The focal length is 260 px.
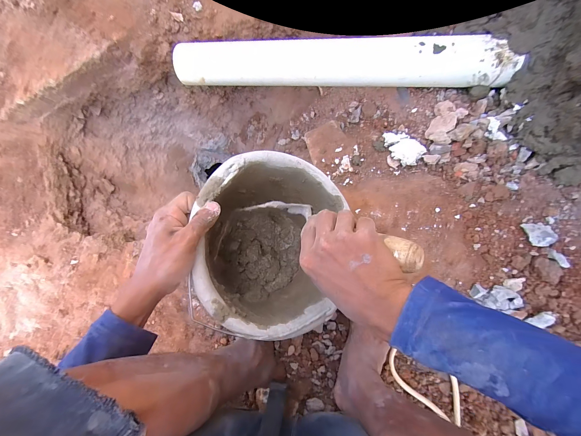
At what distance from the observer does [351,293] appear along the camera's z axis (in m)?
0.235

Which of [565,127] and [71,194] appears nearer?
[565,127]

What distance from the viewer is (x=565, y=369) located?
6.65 inches

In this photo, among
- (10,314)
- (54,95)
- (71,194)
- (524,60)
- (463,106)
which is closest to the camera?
(524,60)

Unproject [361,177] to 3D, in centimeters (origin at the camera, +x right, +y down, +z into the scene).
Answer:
(16.7, -9.6, 60.4)

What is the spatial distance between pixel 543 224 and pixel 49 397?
2.100 feet

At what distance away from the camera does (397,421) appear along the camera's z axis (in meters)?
0.256

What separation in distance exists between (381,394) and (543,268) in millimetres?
342

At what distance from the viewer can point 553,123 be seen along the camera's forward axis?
0.436 metres

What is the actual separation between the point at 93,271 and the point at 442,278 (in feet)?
2.540

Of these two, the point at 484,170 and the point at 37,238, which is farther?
the point at 37,238

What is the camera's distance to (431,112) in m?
0.554

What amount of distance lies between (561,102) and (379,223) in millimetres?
346

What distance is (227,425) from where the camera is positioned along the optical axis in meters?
0.299

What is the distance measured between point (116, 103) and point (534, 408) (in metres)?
1.046

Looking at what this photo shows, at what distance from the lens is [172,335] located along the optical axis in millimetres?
558

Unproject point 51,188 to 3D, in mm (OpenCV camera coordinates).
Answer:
(-660, -82, 711)

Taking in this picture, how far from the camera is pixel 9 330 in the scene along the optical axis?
595mm

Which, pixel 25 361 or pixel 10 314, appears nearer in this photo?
pixel 25 361

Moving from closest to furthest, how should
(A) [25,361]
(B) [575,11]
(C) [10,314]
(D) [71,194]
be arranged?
(A) [25,361] → (B) [575,11] → (C) [10,314] → (D) [71,194]

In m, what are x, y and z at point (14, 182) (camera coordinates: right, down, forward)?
(-0.739, -0.095, 0.692)

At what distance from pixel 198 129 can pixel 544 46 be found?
0.932m

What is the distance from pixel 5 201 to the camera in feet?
2.224
